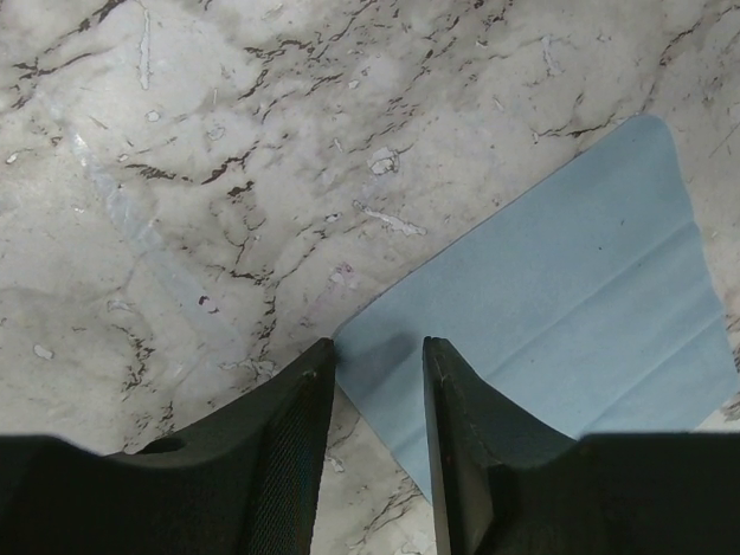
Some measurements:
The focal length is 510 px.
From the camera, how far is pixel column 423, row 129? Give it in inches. About 5.6 in from the camera.
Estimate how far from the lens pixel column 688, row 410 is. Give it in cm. The camera is 20.8 cm from pixel column 688, row 410.
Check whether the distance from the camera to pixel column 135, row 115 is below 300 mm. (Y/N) Y.
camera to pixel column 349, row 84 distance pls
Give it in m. 0.134 m.
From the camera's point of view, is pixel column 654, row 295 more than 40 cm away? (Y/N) N.
